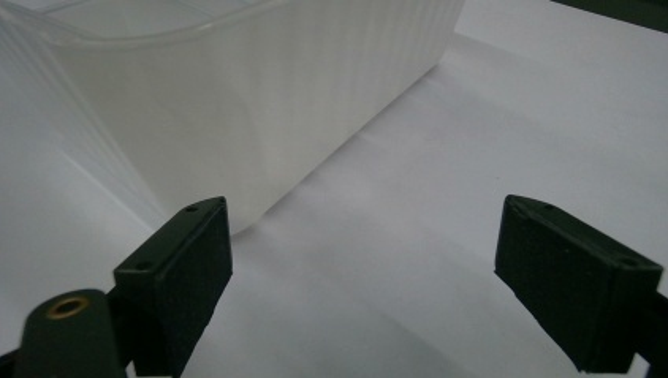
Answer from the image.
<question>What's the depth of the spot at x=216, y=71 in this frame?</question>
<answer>84 millimetres.</answer>
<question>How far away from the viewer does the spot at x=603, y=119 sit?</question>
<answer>217 millimetres.</answer>
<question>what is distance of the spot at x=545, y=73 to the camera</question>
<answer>248 millimetres.</answer>
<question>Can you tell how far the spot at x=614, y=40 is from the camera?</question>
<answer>293 millimetres.</answer>
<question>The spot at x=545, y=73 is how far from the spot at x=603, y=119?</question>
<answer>53 millimetres.</answer>
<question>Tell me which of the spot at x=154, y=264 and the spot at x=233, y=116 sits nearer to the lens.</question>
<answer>The spot at x=154, y=264.</answer>
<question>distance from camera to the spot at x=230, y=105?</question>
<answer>94 millimetres.</answer>
